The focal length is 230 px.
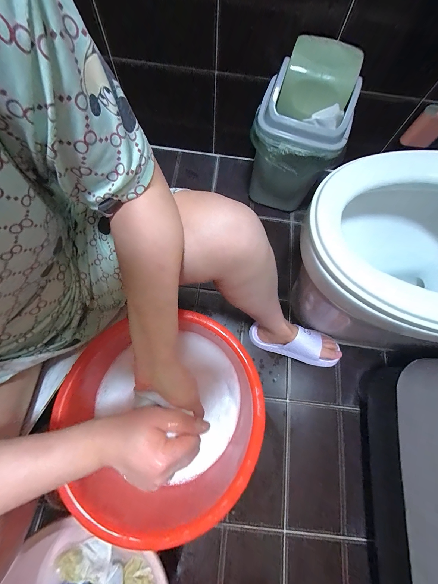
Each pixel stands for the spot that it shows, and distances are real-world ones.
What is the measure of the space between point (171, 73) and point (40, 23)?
0.83 metres

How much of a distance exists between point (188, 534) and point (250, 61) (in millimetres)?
1139

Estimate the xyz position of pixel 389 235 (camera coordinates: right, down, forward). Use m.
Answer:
(0.428, -0.143, 0.587)

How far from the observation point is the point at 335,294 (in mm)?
388

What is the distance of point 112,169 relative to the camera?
243mm

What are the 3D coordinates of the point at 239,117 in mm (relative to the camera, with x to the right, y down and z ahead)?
(73, -611, 821)

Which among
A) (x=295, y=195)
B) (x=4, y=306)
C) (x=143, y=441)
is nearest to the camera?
(x=143, y=441)

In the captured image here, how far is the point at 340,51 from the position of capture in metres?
0.55

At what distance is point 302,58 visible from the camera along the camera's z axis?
1.939 feet

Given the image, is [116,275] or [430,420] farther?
[430,420]

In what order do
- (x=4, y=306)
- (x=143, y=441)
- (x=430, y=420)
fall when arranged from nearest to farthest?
(x=143, y=441), (x=4, y=306), (x=430, y=420)

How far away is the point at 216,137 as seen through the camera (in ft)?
3.03

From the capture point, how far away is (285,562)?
57.7cm

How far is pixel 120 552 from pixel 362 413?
70.8 cm

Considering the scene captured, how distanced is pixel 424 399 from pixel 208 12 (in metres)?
1.04

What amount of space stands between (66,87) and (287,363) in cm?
72.8

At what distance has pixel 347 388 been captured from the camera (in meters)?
0.71

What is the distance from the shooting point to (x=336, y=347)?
62.8 cm

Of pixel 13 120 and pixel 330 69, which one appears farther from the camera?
pixel 330 69

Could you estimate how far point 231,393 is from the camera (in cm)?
51.5

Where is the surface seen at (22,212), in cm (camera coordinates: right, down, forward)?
(-19.6, -7.9, 23.4)

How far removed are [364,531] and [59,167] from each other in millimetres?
946

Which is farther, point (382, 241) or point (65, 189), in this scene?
point (382, 241)
